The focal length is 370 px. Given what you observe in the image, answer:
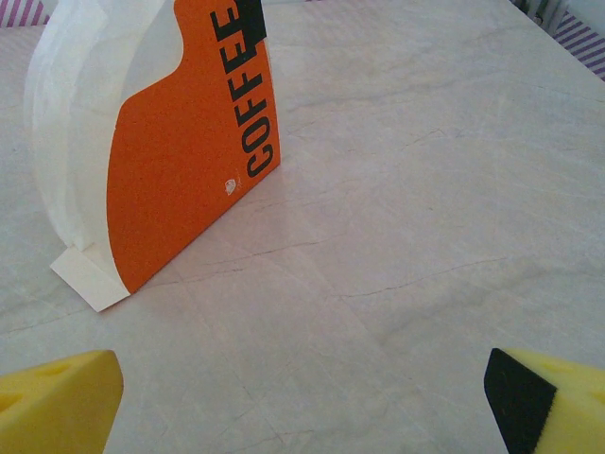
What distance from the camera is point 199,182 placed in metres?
0.18

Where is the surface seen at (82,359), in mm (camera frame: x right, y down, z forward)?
(-48, 29, 82)

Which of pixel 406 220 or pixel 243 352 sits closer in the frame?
pixel 243 352

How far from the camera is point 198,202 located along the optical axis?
0.599 feet

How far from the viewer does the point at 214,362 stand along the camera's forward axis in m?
0.16

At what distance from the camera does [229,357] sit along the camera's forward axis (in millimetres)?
157

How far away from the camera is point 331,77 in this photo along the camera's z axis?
0.29m

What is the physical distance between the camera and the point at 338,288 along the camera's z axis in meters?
0.17

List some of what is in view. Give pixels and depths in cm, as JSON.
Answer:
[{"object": "coffee filter pack", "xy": [161, 152], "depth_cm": 15.2}]

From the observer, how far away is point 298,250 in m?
0.19

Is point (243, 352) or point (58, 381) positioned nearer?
point (58, 381)

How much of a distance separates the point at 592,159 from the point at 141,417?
0.28 metres

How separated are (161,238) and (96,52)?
80 mm

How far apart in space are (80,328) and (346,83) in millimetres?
240

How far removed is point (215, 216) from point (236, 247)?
0.071 feet

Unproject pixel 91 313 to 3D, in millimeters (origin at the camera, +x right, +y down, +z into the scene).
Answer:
(-96, 40, 172)

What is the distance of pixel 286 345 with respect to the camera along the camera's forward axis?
0.16 meters
